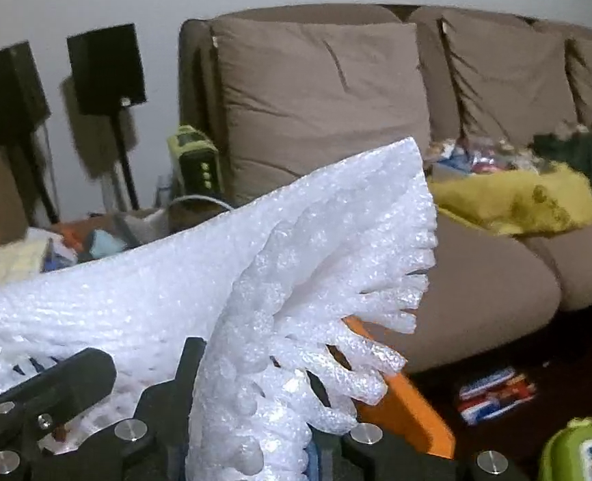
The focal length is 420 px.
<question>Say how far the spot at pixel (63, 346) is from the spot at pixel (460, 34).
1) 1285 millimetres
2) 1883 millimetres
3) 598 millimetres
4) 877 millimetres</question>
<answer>1</answer>
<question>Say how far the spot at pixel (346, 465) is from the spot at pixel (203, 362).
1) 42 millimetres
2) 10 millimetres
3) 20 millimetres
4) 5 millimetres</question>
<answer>1</answer>
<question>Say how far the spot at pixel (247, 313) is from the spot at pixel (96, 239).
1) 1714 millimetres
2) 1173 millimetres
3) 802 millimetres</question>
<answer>3</answer>
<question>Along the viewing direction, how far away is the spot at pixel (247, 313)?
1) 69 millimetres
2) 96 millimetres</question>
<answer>2</answer>
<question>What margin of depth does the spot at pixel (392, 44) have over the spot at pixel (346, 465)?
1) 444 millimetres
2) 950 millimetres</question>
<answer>2</answer>
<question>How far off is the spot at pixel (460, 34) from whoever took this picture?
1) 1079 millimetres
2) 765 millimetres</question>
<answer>1</answer>
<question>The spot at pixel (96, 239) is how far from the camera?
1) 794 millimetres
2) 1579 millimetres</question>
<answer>1</answer>
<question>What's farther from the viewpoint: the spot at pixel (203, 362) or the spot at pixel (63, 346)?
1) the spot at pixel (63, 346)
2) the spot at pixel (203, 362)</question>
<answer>1</answer>
